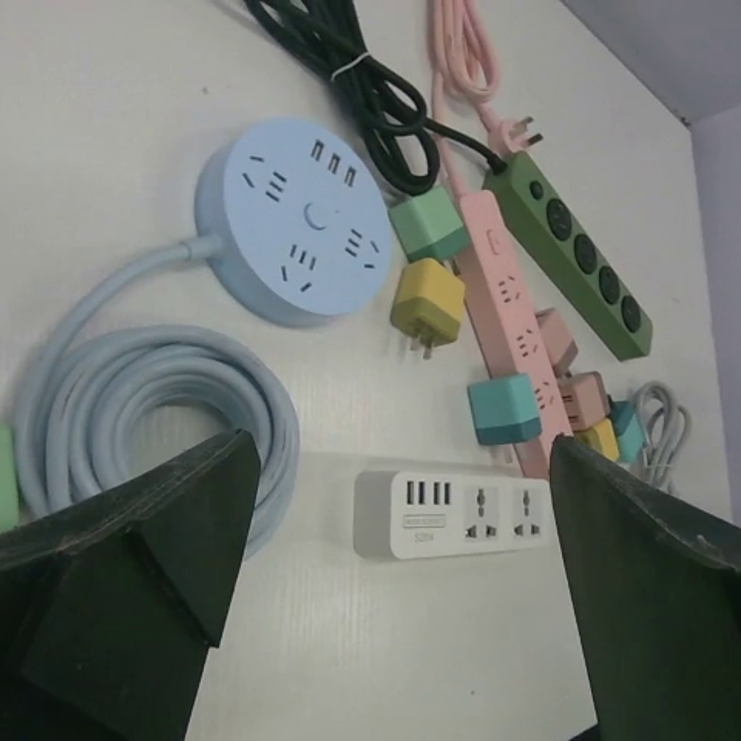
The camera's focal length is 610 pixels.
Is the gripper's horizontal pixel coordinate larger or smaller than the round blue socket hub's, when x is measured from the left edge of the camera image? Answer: larger
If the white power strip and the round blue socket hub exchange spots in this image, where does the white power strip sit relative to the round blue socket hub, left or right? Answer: left
